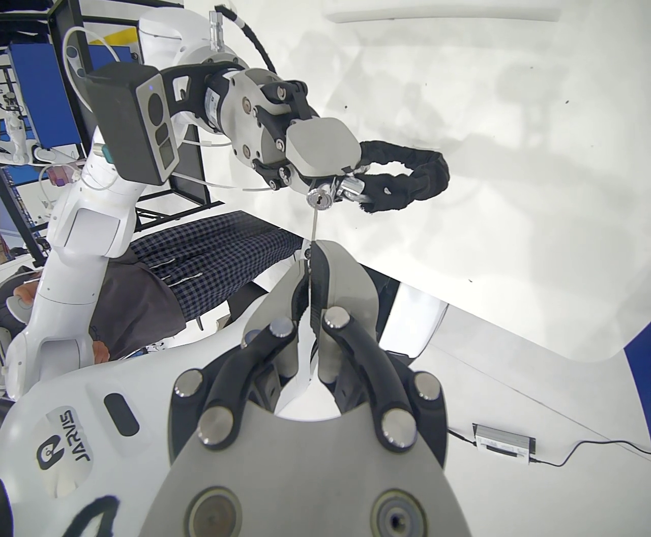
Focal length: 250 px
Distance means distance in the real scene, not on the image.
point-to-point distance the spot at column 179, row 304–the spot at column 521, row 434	1723 millimetres.
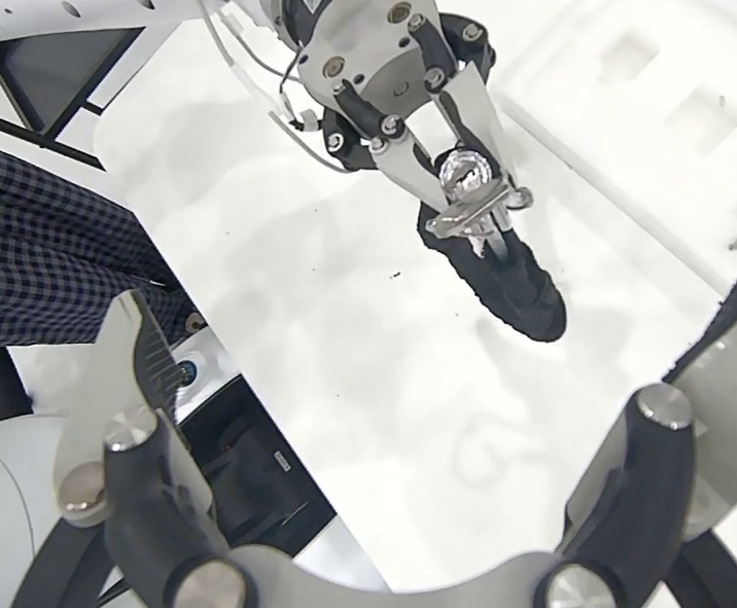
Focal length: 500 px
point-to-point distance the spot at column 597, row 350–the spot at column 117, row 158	655 millimetres.
